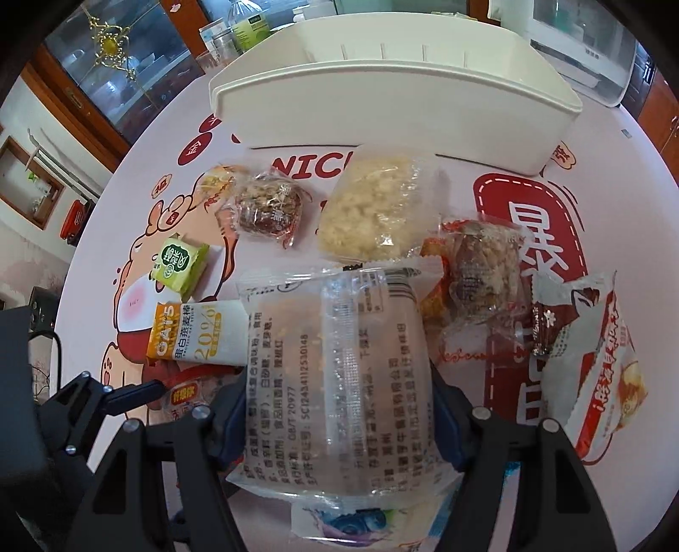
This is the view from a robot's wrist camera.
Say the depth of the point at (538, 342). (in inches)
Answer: Roughly 4.8 in from the viewpoint.
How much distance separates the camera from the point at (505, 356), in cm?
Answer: The camera is 12.9 cm from the point at (505, 356).
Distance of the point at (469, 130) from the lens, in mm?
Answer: Close to 145 mm.
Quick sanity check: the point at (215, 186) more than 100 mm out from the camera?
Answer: yes
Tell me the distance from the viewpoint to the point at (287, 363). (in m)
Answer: Roughly 0.085 m.
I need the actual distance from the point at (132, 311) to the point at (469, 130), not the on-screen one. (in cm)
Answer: It comes to 33.9 cm.
